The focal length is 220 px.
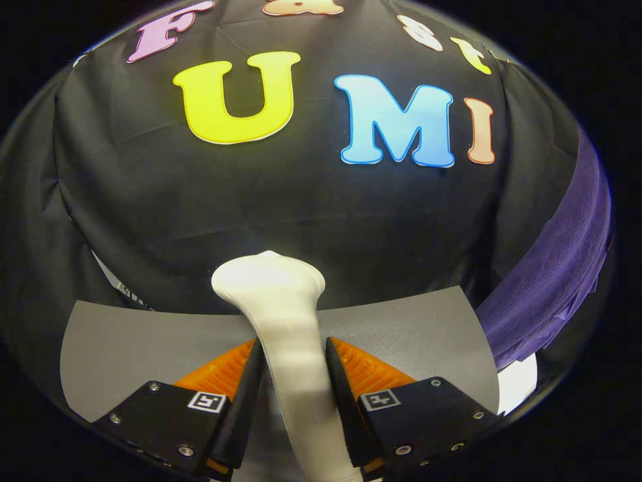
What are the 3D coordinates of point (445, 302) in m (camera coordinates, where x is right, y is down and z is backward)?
(0.156, 0.083, -0.230)

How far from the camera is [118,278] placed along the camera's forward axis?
0.531 meters

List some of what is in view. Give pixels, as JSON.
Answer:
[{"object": "purple garment", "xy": [554, 268]}, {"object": "white steamer", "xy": [277, 294]}]

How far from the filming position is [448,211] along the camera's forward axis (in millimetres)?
732

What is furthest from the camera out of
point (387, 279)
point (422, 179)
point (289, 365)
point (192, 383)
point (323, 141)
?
point (387, 279)

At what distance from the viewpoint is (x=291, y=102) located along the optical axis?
426 millimetres

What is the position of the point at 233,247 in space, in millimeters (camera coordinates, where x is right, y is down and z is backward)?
(-266, 21, -634)

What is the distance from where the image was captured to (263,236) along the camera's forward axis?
643 millimetres

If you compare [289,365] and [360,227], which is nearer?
[289,365]

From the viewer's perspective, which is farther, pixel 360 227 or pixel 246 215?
pixel 360 227

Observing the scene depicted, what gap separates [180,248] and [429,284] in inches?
40.81

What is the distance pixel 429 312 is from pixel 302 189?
0.477 meters

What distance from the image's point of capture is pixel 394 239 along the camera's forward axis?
2.509 ft

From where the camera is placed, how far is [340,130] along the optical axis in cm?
49.9

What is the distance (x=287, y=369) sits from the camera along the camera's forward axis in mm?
109

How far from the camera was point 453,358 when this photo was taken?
0.565 feet

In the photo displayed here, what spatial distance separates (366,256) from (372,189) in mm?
287

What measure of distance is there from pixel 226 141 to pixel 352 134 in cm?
32.0
